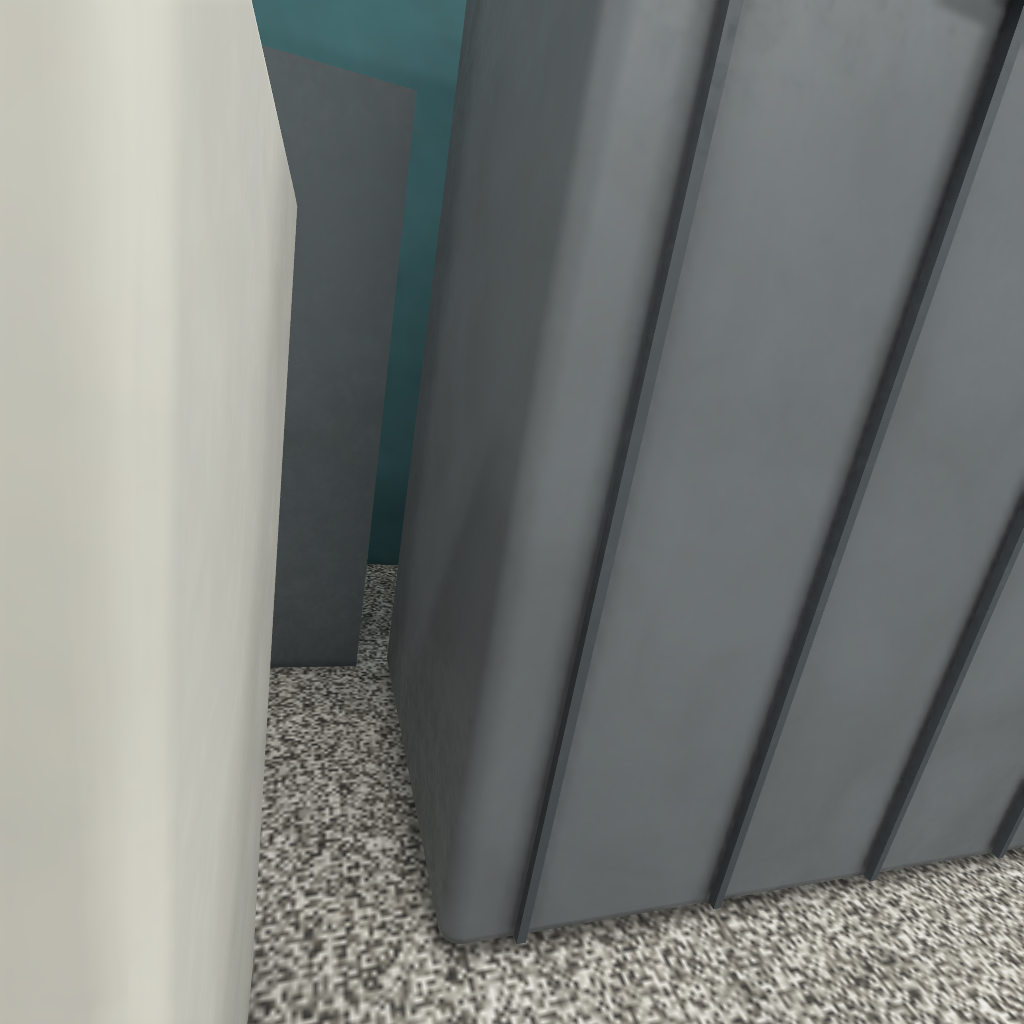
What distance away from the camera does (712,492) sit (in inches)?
41.17

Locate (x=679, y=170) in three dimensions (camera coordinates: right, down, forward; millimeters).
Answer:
(235, -479, 850)

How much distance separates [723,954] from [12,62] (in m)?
1.72

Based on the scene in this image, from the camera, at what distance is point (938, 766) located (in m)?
1.52

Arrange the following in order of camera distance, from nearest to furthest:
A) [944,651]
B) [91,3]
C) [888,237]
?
[91,3]
[888,237]
[944,651]

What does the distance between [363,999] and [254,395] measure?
1.26m

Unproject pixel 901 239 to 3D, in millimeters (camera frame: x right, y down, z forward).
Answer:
(638, -446, 992)

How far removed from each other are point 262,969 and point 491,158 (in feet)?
5.44

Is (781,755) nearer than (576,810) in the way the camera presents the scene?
No

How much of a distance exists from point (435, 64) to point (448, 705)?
2487mm

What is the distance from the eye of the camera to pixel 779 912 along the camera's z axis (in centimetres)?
146.9

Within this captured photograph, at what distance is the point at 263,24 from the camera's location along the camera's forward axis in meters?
2.23

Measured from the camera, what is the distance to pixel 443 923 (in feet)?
4.03

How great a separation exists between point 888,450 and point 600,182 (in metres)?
0.74

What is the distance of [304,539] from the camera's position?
1961 millimetres

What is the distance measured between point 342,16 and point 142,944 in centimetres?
295.3

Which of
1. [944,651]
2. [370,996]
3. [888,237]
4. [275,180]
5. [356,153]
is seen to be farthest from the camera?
[356,153]

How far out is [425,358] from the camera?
181.8 centimetres

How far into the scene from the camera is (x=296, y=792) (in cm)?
157.4

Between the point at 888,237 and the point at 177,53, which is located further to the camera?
the point at 888,237

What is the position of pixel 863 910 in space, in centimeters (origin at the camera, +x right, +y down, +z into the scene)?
(88.0, 99.8, 151.7)

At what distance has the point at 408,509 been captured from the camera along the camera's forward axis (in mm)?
1928

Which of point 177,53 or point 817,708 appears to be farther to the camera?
point 817,708
